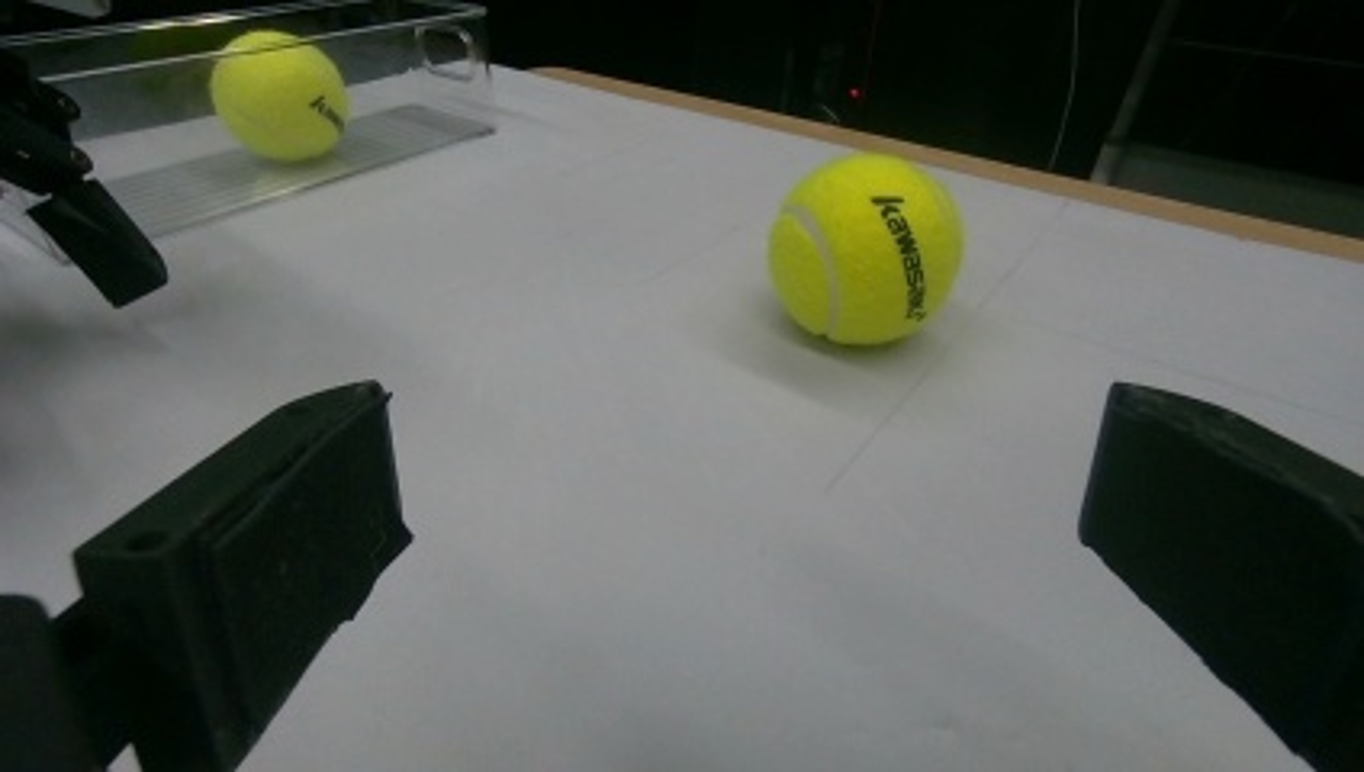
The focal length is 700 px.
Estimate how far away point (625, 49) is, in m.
1.371
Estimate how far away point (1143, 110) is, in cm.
135.5
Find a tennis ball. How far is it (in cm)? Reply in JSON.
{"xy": [863, 239], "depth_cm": 22.0}
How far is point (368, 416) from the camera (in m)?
0.080
